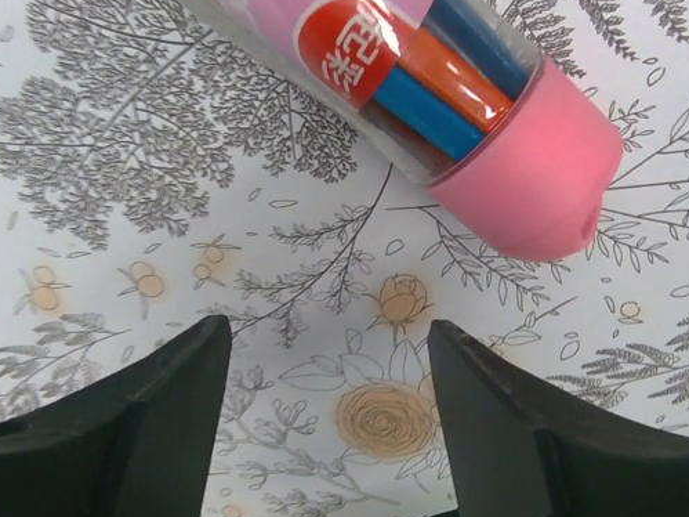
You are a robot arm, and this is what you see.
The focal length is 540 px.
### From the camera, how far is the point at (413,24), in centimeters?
10.8 centimeters

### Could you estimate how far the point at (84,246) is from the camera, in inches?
7.7 inches

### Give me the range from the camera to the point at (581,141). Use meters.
0.119 meters

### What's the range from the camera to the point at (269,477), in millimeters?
238 millimeters

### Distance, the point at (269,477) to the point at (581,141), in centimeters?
19.0 centimeters

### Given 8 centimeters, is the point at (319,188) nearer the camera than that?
no

